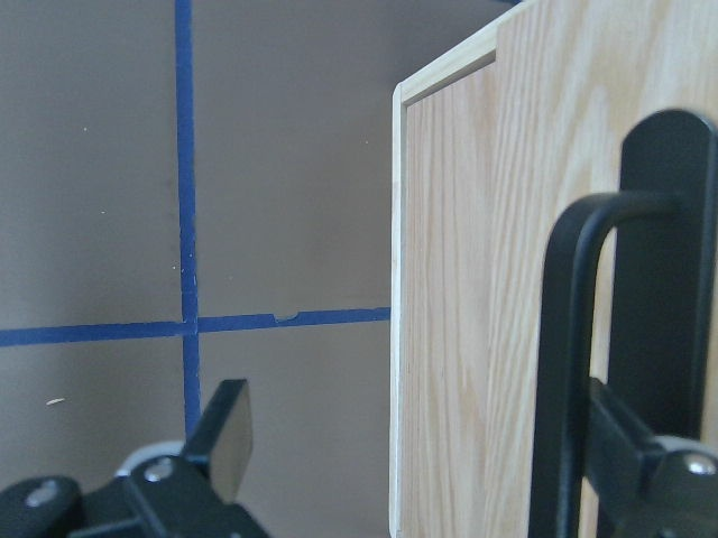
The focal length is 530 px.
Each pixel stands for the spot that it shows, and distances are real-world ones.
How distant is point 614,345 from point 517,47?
0.469 feet

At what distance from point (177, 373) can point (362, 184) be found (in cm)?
17.8

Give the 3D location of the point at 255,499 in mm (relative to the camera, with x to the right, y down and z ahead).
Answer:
(-79, 163, 367)

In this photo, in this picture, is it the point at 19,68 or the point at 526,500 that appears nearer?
the point at 526,500

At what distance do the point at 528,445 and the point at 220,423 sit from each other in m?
0.159

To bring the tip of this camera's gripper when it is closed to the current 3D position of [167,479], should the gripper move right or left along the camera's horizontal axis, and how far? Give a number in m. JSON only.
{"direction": "left", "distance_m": 0.049}

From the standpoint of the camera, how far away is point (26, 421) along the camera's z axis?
317 mm

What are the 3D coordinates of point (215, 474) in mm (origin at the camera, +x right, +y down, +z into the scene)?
(-32, 44, 112)

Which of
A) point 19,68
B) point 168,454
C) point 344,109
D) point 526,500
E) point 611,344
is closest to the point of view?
point 168,454

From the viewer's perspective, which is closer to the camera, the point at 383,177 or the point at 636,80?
the point at 636,80

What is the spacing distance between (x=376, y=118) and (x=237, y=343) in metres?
0.183

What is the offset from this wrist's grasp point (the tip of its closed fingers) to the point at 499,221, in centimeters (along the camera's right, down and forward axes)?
(5.1, -6.0, 9.0)

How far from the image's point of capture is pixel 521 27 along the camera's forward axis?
0.760 ft

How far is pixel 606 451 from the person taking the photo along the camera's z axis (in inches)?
4.67

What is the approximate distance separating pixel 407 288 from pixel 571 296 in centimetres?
23.0

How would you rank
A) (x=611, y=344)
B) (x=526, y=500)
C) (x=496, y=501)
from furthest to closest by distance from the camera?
1. (x=496, y=501)
2. (x=526, y=500)
3. (x=611, y=344)

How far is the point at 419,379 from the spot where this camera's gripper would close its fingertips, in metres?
0.192

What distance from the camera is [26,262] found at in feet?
1.015

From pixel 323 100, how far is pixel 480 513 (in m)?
0.271

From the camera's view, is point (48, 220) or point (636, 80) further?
point (48, 220)

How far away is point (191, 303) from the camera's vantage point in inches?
13.43

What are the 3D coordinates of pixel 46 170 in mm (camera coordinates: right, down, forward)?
(-190, -57, 309)

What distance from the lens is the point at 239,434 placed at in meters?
0.132

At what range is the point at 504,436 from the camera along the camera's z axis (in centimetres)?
24.8

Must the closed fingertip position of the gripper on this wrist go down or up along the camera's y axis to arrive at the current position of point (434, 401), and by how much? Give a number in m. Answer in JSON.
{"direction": "down", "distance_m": 0.045}

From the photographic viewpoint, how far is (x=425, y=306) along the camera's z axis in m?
0.334

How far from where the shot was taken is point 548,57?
0.215m
